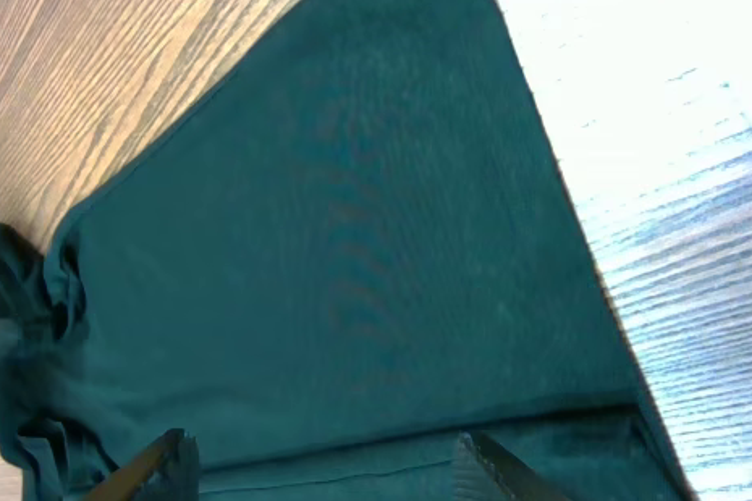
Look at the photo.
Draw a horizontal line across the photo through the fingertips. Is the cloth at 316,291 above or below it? Above.
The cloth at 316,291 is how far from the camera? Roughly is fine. 279 mm.
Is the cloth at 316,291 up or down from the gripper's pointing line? Down.
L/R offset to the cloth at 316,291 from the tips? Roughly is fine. Left: 5 mm.
